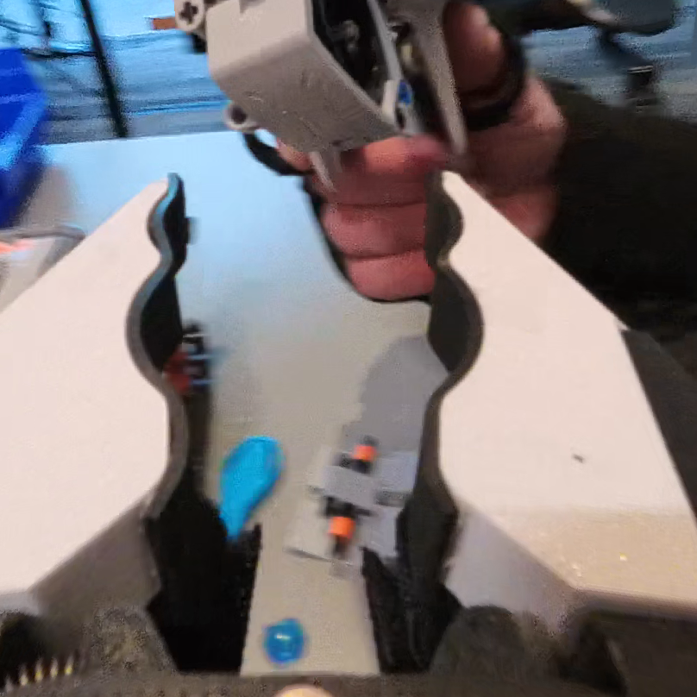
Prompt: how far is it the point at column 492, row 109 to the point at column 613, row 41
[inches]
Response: ~18.4 inches

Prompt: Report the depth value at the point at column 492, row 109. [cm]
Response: ~21.9 centimetres

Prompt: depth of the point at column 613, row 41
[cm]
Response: ~59.8 centimetres

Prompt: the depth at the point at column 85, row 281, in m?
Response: ~0.098 metres

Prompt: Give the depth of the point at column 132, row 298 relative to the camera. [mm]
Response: ~96 millimetres

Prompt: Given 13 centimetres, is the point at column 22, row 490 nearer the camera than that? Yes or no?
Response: yes

